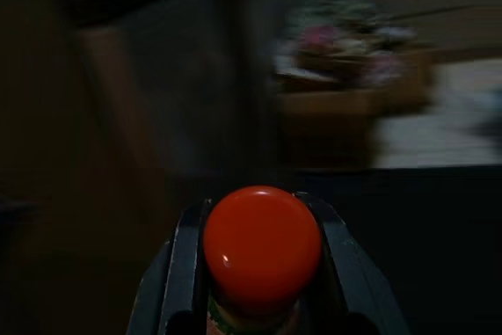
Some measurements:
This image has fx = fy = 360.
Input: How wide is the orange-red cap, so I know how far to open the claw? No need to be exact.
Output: That'd be about 25 millimeters.
